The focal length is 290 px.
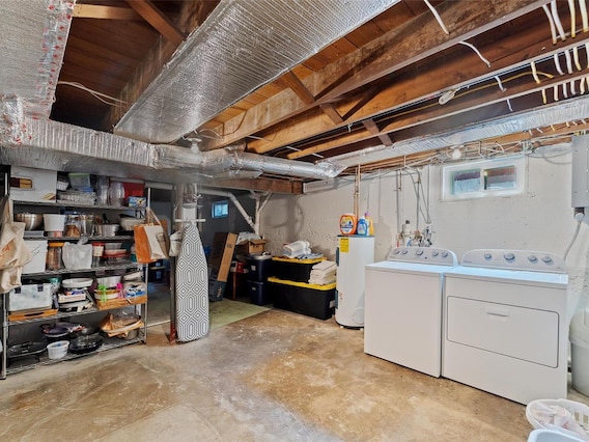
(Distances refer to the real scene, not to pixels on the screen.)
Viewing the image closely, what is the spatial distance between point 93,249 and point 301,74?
8.96 ft

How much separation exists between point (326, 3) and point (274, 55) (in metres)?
0.33

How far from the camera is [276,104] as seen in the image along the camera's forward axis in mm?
2241

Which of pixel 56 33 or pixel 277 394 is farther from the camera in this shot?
pixel 277 394

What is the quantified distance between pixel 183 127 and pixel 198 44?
99cm

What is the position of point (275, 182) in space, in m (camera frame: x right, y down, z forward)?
(-0.33, -0.65, 4.75)

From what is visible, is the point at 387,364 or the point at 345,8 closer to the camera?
the point at 345,8

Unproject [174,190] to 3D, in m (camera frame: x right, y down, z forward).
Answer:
(-1.59, -0.41, 3.71)

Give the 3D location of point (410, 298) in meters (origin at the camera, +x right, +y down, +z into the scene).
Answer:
(1.10, 0.74, 2.80)

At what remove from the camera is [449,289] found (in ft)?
8.67

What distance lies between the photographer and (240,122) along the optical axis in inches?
102

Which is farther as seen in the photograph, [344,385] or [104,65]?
[344,385]

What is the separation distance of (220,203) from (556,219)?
20.3ft

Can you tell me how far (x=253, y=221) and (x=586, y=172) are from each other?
15.8 feet

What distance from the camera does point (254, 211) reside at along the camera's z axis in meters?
6.23

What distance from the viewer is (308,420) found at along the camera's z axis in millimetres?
1993

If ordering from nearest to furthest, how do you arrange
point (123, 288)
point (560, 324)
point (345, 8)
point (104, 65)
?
point (345, 8), point (104, 65), point (560, 324), point (123, 288)

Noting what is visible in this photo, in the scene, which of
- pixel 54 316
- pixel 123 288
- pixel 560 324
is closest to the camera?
pixel 560 324

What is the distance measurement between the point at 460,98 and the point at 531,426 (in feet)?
7.59

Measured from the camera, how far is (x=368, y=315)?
3082 millimetres

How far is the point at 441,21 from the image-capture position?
123 centimetres

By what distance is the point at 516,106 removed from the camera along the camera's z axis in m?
2.12

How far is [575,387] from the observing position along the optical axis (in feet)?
8.07
